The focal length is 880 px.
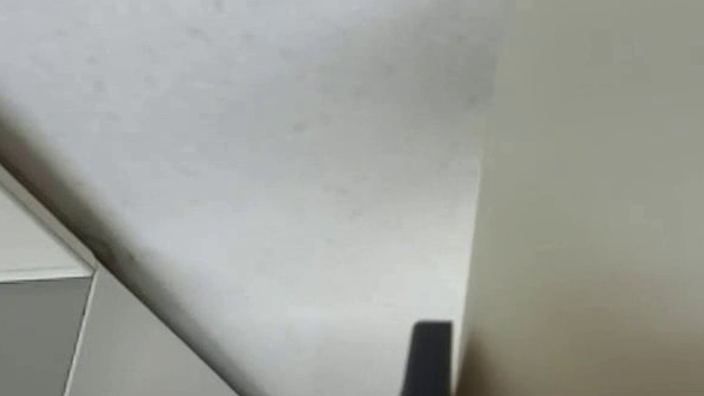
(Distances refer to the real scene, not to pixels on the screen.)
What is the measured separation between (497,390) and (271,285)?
24.8 centimetres

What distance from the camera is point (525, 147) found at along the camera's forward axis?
15.3 cm

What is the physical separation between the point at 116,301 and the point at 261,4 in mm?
147

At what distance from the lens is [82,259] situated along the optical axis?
32.4cm

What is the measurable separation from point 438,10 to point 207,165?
0.343ft

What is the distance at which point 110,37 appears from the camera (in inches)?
10.18

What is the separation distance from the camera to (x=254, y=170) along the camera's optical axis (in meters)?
0.304

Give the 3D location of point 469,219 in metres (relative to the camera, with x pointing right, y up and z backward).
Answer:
(0.043, -0.008, -0.318)

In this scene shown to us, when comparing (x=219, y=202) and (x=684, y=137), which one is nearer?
(x=684, y=137)

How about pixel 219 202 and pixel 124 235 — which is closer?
pixel 219 202

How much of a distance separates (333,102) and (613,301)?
0.156 metres

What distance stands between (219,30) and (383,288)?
15.0 centimetres

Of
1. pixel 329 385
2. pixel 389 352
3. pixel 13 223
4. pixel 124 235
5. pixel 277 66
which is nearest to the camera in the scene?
pixel 277 66

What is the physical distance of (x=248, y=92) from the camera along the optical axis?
0.893ft

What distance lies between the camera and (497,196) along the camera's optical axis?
0.154m

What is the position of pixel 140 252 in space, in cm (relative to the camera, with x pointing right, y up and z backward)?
(-8.1, -2.2, -35.7)

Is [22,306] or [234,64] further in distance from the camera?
[22,306]

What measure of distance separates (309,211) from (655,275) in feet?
0.667

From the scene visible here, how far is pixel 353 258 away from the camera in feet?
1.142

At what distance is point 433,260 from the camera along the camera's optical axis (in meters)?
0.345

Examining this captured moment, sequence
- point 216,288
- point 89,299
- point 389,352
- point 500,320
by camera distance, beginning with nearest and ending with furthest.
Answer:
point 500,320 < point 89,299 < point 216,288 < point 389,352

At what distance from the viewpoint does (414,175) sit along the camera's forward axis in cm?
29.9

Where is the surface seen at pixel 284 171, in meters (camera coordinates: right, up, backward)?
(-0.022, 0.008, -0.303)
